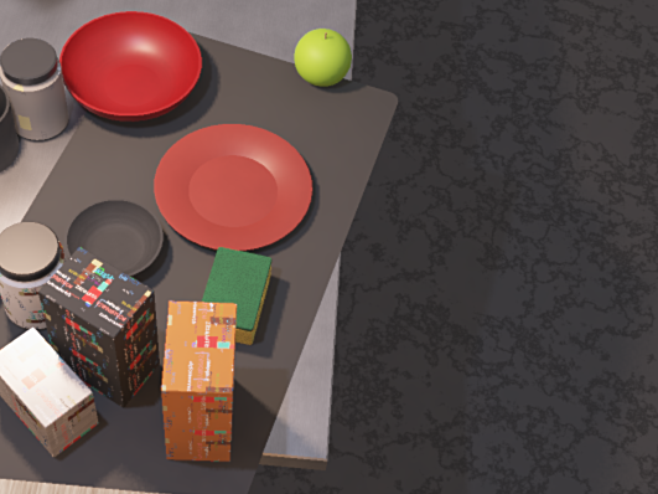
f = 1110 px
Q: between pixel (x=84, y=405) and the jar seen at (x=34, y=88) which is further from camera
Tell me briefly.
A: The jar seen at (x=34, y=88) is the farther one.
Q: Who's farther from the camera here, pixel (x=262, y=487) or pixel (x=321, y=71)? Tell me briefly.
A: Pixel (x=262, y=487) is farther.
Q: In three-dimensional space, how far apart are pixel (x=179, y=458) and the jar seen at (x=34, y=88)? Tell me briefly.
A: ~47 cm
Q: Can you tell how far pixel (x=128, y=353) is from the camera? Tell me briefly.
A: Estimated at 113 cm.
Q: Give me the range from the camera to pixel (x=45, y=313). Tell me briefly.
A: Its depth is about 113 cm.
